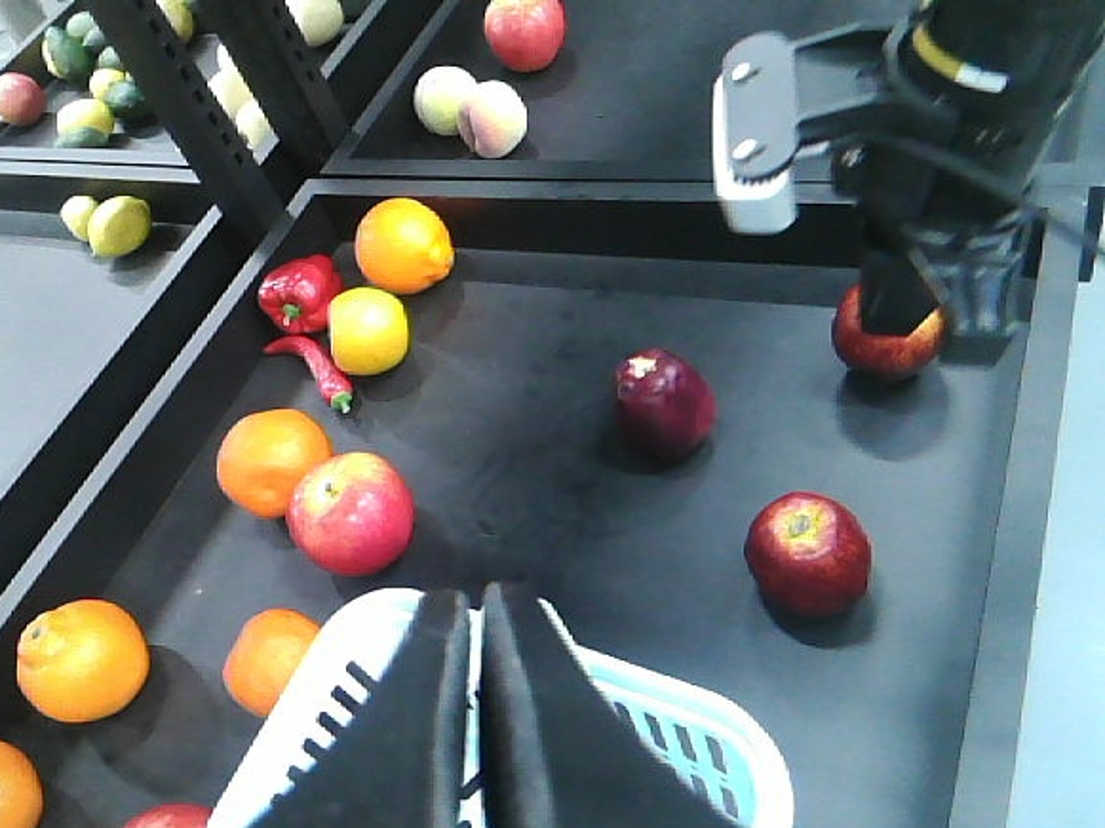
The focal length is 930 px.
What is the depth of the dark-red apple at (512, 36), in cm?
110.9
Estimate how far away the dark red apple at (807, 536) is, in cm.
58.2
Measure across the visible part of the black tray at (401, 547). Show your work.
Actual size: about 74.5 cm
Edge pixels: (40, 547), (1039, 547)
Size in the image = 1039 - 40 = 999 px
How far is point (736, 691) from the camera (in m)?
0.60
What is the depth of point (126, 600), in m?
0.83
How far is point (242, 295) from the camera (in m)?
0.94
